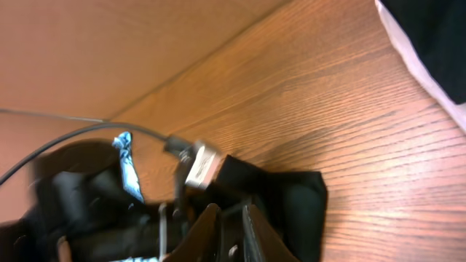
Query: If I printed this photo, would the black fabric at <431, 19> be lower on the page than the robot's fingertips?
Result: no
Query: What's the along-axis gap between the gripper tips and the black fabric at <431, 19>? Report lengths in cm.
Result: 16.2 centimetres
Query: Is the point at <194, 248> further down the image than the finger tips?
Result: yes
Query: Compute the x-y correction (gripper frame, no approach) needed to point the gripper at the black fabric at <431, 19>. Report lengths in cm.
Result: 17.9 centimetres right / 7.4 centimetres up
